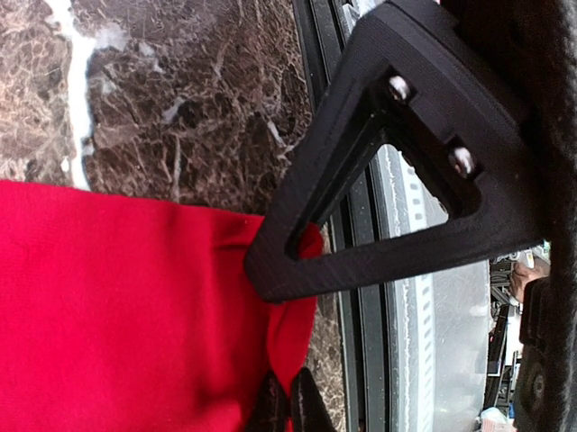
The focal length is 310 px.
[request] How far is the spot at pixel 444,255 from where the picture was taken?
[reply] ~6.0 centimetres.
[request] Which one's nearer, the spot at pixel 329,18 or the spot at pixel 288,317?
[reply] The spot at pixel 288,317.
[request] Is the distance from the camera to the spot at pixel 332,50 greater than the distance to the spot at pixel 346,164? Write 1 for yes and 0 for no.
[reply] 1
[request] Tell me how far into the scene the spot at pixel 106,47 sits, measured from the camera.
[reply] ~6.9 centimetres.
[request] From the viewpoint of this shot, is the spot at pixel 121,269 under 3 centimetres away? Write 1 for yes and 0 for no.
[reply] 0
